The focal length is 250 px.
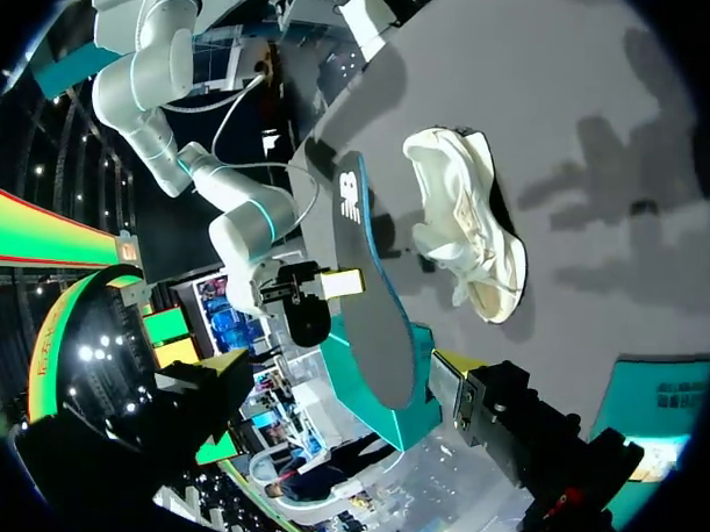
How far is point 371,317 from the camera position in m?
0.225

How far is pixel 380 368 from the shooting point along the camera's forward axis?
22.3 cm

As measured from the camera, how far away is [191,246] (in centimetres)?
178.1

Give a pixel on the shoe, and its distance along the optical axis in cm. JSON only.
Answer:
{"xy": [468, 218], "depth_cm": 25.4}

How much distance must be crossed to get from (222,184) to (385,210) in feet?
1.250

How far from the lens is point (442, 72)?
293 mm

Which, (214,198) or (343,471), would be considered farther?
(343,471)

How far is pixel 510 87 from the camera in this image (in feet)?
0.712

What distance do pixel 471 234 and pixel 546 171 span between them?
14.6 cm

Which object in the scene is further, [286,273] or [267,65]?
[267,65]

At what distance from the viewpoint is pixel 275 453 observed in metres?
4.430

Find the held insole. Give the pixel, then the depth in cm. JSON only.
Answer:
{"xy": [365, 307], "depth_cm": 23.1}

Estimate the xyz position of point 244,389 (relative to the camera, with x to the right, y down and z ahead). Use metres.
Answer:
(-0.053, 0.061, 0.100)

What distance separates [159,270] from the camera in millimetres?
1622

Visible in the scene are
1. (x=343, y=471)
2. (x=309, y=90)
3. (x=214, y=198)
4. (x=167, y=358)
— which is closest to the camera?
(x=214, y=198)

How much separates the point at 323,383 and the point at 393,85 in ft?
15.710

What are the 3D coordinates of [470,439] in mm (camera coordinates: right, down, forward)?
(44, 66, 68)

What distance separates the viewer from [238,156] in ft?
6.724

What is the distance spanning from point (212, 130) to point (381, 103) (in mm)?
2240
